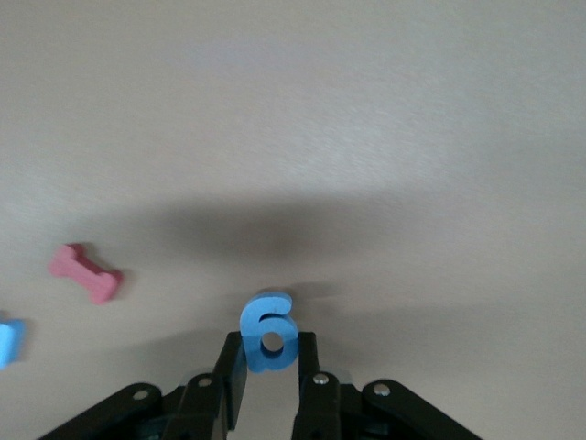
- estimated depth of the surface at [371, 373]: 17.1 centimetres
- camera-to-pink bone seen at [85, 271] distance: 16.5 centimetres
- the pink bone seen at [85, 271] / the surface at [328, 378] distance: 12.2 centimetres
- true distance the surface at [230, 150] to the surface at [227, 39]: 5.0 centimetres
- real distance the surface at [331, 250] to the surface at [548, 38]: 13.4 centimetres
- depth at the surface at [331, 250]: 16.7 centimetres
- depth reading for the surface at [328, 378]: 11.7 centimetres
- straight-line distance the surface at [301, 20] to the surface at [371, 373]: 16.8 centimetres
